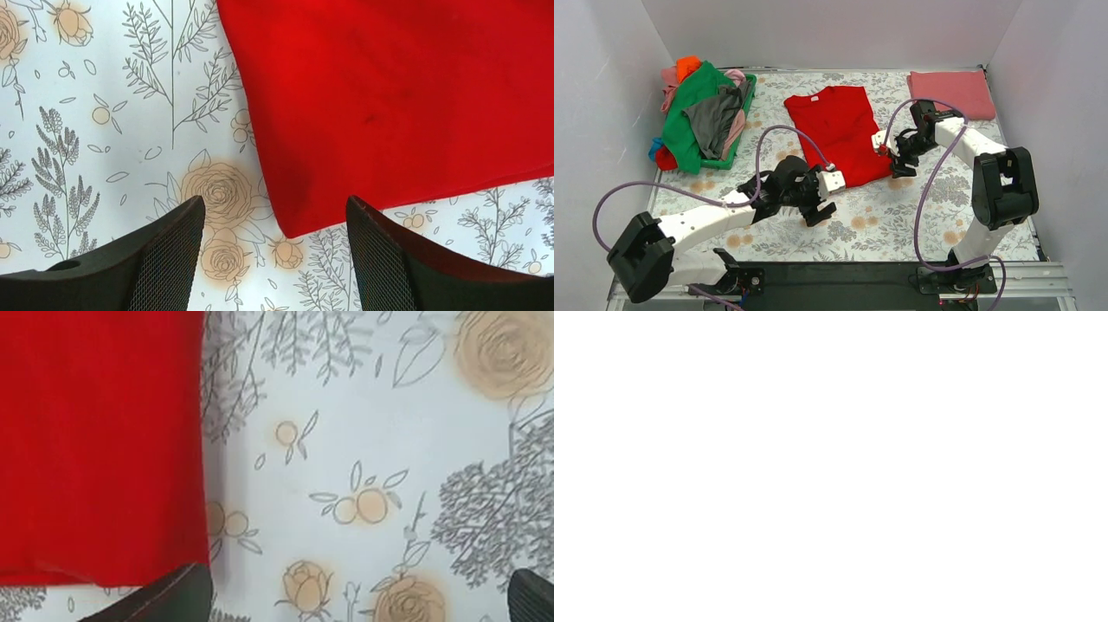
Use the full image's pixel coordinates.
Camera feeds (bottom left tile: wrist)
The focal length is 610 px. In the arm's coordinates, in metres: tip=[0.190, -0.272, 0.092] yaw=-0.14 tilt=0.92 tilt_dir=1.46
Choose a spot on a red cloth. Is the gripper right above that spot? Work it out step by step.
Red cloth: at (31, 347)
Going straight down, the gripper lands at: (364, 563)
Error right in the picture ~ -0.120 m
Error up in the picture ~ 0.077 m
Picture right, in the arm's axes = (cos(yaw), sin(yaw)) = (cos(-0.14), sin(-0.14)) = (0.990, -0.140)
Picture up, in the arm's axes = (-sin(yaw), cos(yaw)) = (0.140, 0.990)
Move = error right * picture right + error up * picture up = -0.120 * (0.990, -0.140) + 0.077 * (0.140, 0.990) = (-0.108, 0.093) m
New position = tip + move = (0.190, -0.272) + (-0.108, 0.093) = (0.082, -0.179) m
Length of the move = sqrt((-0.108)**2 + 0.093**2) = 0.143 m
Lined up (within 0.02 m)? 0.143 >= 0.02, so no
